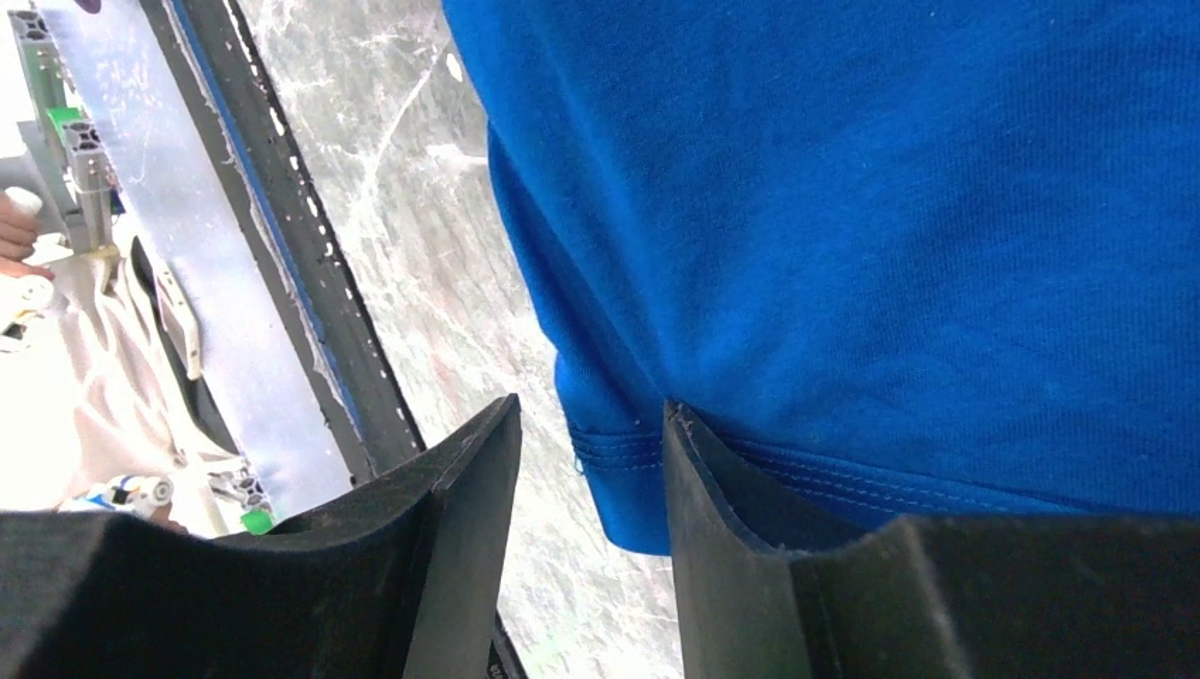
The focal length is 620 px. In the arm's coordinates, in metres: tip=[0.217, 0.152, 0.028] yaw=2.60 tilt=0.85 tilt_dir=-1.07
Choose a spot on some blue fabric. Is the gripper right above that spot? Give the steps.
Blue fabric: pixel (848, 198)
Where the gripper would land: (588, 413)
Gap right in the picture ≈ 0.051 m
Gap up in the picture ≈ 0.060 m
Picture right, in the arm's axes = (cos(yaw), sin(yaw)) = (cos(2.60), sin(2.60)) = (-0.857, 0.516)
Picture up, in the arm's axes = (-sin(yaw), cos(yaw)) = (-0.516, -0.857)
Move = gap right × picture right + gap up × picture up = 0.051 × (-0.857, 0.516) + 0.060 × (-0.516, -0.857) = (-0.075, -0.025) m
Target = tip + move = (0.217, 0.152) + (-0.075, -0.025) = (0.142, 0.127) m
Distance to move = √((-0.075)² + (-0.025)²) = 0.079 m
Lined up (within 0.02 m)? 0.079 ≥ 0.02, so no
